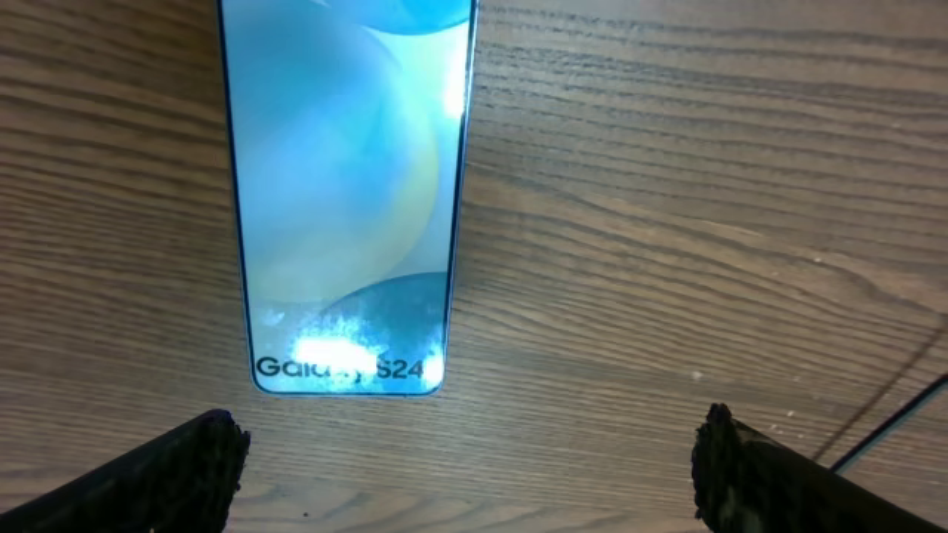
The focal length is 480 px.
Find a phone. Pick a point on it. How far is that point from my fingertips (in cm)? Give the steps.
Where the fingertips would meet: at (470, 437), depth ~ 9.5 cm
Phone: at (347, 68), depth ~ 14.6 cm
Forward = object depth - fingertip depth = 14.6 - 9.5 = 5.1 cm
Right of the fingertips ~ -3.8 cm
Down from the fingertips ~ -9.4 cm
Total distance = sqrt(forward**2 + right**2 + down**2) = sqrt(5.1**2 + (-3.8)**2 + (-9.4)**2) = 11.3 cm
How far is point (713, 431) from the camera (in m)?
0.09
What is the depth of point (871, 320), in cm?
22.7
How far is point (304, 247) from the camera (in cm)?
16.7
